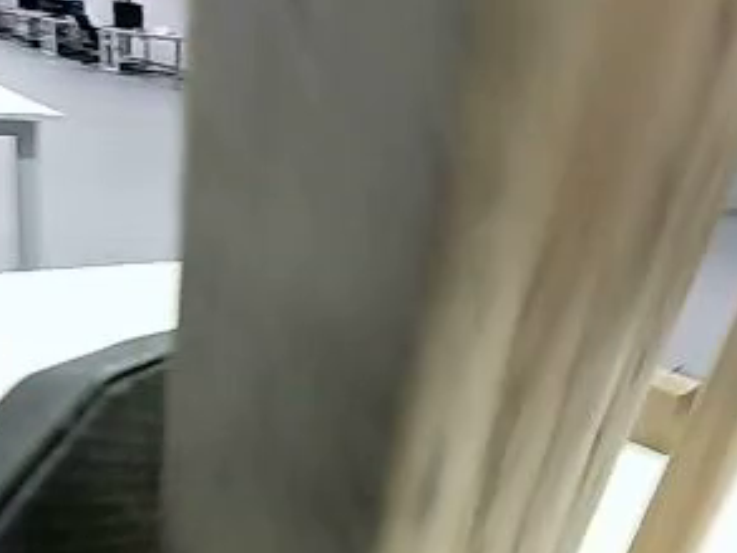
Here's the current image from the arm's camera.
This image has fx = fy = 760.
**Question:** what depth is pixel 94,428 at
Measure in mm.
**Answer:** About 70 millimeters.

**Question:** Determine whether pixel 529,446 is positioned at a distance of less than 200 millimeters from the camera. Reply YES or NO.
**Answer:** YES.

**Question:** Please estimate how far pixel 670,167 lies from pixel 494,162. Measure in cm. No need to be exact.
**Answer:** I get 2 centimeters.

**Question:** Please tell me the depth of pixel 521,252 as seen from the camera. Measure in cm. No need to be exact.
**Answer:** Depth: 5 centimeters.

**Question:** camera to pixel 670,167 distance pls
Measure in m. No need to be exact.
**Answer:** It's 0.06 meters away.

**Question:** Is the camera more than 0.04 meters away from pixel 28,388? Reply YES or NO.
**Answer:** YES.

